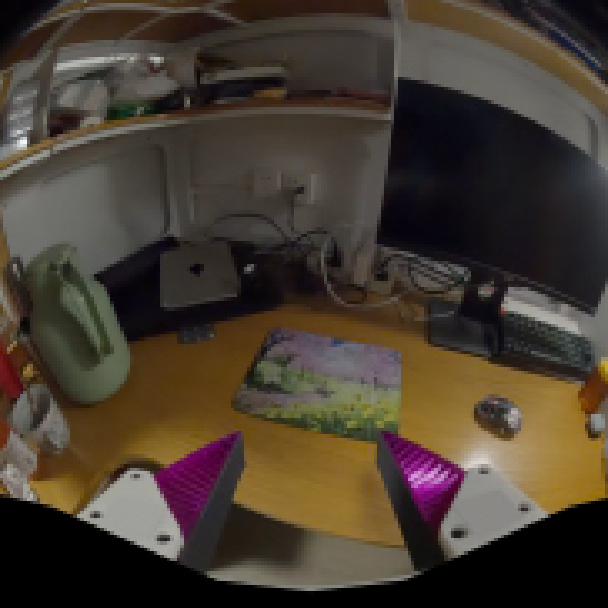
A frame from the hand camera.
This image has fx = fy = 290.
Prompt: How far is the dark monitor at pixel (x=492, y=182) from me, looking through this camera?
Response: 398 millimetres.

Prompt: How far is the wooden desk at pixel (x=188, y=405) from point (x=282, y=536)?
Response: 814 millimetres.

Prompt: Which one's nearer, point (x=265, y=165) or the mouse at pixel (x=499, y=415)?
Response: The mouse at pixel (x=499, y=415).

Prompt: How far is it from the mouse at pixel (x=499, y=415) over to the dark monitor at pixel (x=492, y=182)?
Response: 408 millimetres.

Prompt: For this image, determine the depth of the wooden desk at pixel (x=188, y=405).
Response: 430 millimetres.

